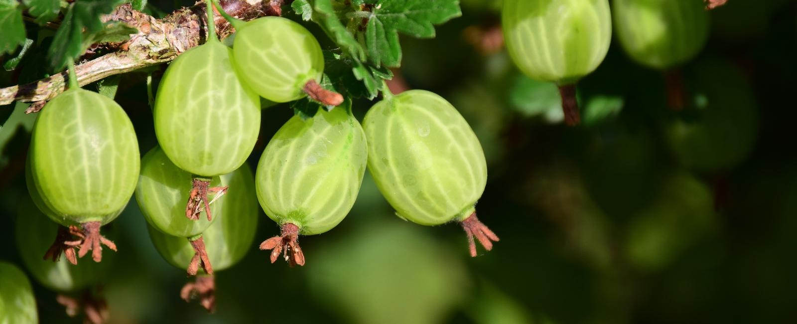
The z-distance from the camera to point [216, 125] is 0.125 m.
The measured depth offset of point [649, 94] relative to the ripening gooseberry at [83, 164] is 0.053 m.
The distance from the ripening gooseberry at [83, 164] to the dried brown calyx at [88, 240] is 0.012 m.
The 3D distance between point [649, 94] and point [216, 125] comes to 0.090 m.
